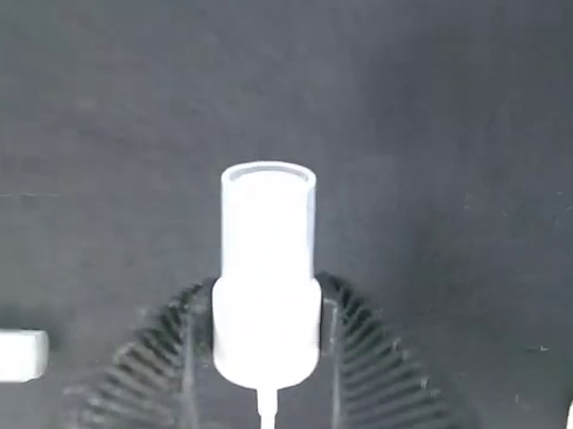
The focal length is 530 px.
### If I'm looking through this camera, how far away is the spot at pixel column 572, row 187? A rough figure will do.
Approximately 18 centimetres

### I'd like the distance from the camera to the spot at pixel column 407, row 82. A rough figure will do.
Approximately 17 centimetres

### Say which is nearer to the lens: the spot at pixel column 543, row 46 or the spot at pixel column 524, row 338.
The spot at pixel column 543, row 46

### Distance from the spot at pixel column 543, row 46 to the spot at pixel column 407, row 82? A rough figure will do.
Approximately 4 centimetres

